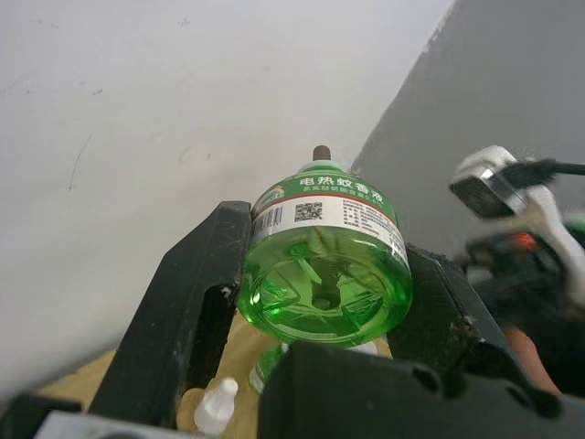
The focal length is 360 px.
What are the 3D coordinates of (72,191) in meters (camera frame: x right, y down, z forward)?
(-0.157, -0.019, 0.253)

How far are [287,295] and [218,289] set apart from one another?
28 mm

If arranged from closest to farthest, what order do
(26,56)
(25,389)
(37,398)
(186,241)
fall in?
(37,398)
(186,241)
(26,56)
(25,389)

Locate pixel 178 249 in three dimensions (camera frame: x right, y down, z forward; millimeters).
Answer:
(-24, 6, 74)

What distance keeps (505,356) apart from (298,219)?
4.7 cm

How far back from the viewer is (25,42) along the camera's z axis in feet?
0.64

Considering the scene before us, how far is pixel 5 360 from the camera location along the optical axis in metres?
0.26

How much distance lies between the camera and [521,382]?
0.203 ft

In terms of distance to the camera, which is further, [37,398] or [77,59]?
[77,59]

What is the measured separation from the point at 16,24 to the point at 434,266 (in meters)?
0.24

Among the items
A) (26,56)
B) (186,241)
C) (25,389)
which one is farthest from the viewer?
(25,389)

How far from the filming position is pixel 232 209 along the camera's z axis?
0.09 metres

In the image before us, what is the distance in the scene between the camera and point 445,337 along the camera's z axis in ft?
0.23

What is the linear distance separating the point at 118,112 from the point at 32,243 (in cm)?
10.9

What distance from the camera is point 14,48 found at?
0.633 ft

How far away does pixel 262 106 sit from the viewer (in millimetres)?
399

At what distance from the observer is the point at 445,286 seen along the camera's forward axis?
0.08m

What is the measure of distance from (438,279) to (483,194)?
16.9cm

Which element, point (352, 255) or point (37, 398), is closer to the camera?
point (37, 398)

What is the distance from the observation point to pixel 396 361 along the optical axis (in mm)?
55

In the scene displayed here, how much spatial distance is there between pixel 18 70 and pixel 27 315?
171 millimetres

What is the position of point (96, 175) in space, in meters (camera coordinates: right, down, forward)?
(-0.145, -0.032, 0.264)
